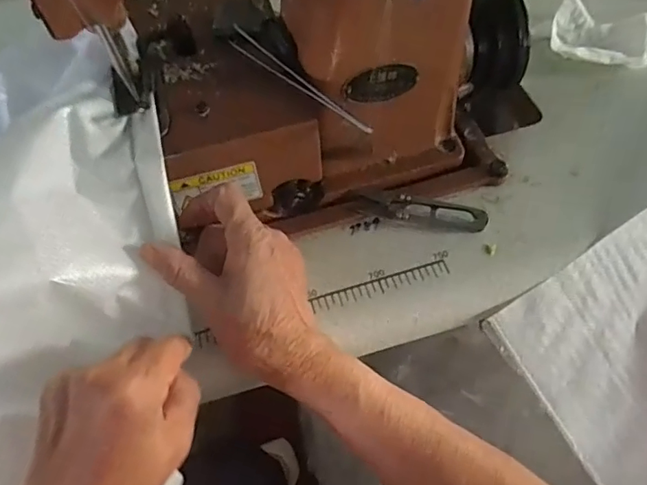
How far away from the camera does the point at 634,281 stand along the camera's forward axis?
400mm

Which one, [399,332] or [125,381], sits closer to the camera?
[125,381]

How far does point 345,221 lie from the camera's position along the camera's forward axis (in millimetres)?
416

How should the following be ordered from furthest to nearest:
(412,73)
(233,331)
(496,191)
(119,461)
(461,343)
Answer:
(461,343) > (496,191) > (412,73) > (233,331) > (119,461)

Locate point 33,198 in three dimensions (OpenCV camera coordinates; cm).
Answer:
(-16.5, -2.5, 30.4)

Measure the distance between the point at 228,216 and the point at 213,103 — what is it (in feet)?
0.286

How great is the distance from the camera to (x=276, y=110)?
0.380m

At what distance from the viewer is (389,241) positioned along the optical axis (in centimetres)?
40.8

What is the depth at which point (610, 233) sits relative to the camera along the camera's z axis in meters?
0.390

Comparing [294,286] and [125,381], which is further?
[294,286]

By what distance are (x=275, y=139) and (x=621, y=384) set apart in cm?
31.8

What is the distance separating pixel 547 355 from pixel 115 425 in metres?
0.304

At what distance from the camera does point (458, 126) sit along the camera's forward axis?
44.8cm

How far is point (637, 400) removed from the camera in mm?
406

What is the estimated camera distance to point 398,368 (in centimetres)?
86.4

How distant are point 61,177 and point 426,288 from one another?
251 mm

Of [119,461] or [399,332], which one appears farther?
[399,332]

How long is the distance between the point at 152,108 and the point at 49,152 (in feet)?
0.238

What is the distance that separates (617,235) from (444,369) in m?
0.492

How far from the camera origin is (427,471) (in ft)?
0.983

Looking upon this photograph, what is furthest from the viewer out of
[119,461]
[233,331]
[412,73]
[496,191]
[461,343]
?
[461,343]

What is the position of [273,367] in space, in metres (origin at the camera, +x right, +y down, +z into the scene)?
(-0.030, 0.074, 0.315)

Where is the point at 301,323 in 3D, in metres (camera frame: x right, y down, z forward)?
(-0.013, 0.050, 0.329)
